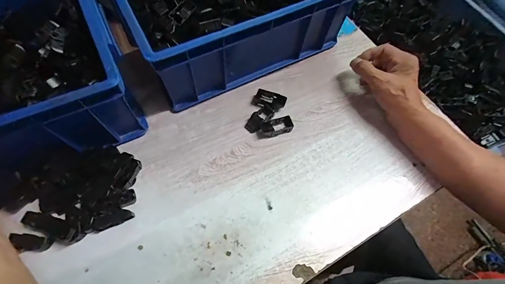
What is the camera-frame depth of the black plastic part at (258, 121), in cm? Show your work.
Edge pixels: (247, 130), (269, 108)
Physical span across the line of sight ≈ 5.0 cm
Span in pixels = √((269 − 247)² + (130 − 108)²) = 31 px
Focal length ≈ 260 px
Distance from the camera = focal length × physical span ÷ span in pixels = 260 × 5.0 ÷ 31 = 41.9 cm
